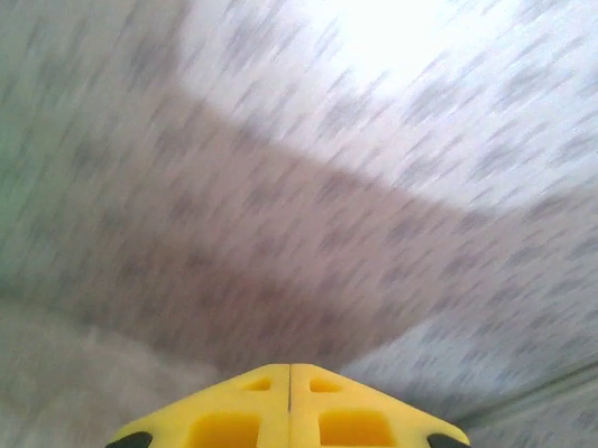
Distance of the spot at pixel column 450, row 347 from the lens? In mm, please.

757mm

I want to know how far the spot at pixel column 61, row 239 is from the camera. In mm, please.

515mm

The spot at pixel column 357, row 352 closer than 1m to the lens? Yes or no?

yes

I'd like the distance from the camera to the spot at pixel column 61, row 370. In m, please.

0.579m

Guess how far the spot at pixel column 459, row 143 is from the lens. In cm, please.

47.0cm

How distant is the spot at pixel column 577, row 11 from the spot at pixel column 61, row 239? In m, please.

0.578m

